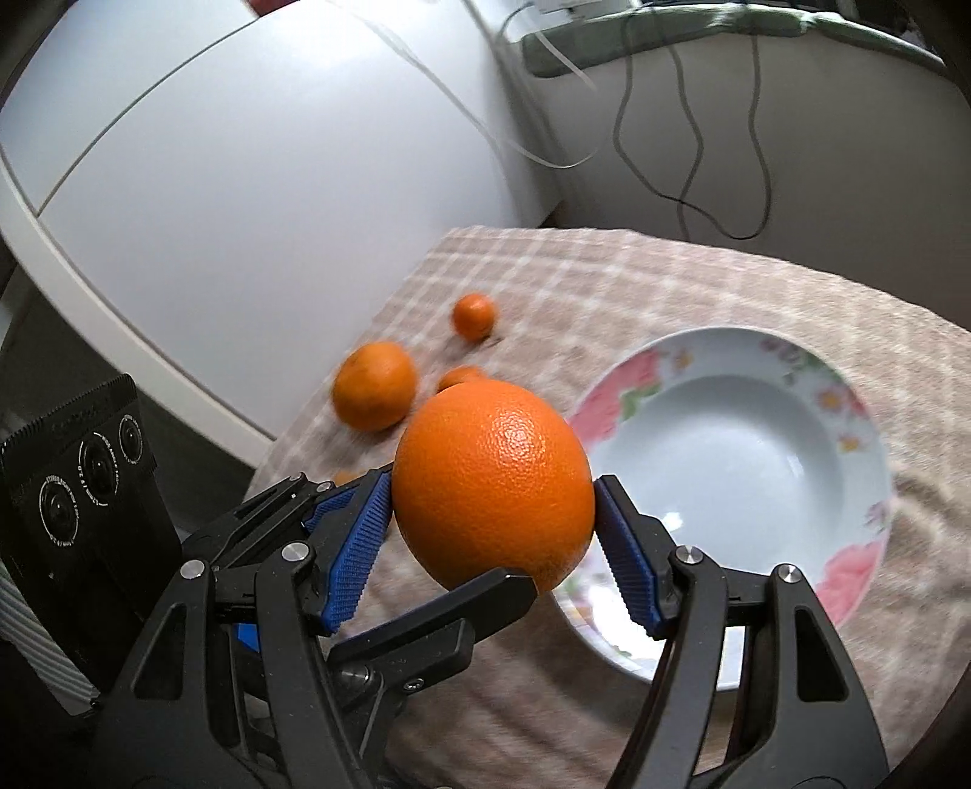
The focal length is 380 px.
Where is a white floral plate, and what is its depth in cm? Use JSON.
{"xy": [729, 434], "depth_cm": 16.8}
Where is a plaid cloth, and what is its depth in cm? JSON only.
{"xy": [524, 675], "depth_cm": 14.6}
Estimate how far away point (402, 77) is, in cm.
35.4
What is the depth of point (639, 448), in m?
0.18
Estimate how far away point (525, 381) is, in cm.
26.3
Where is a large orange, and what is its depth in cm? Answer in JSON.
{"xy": [490, 477], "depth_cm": 9.3}
